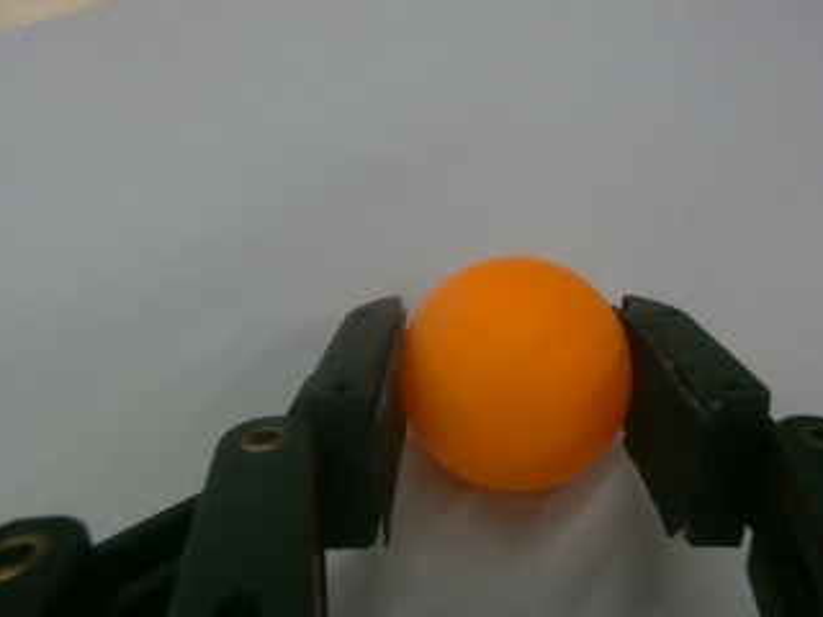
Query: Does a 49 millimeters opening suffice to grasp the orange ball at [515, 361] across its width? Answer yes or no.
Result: yes
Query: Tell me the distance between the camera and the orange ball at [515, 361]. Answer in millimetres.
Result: around 70 millimeters
